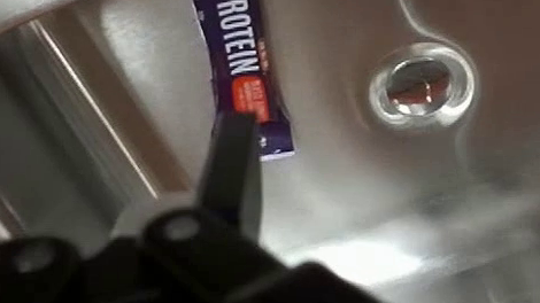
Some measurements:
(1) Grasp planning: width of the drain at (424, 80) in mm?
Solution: 67 mm.
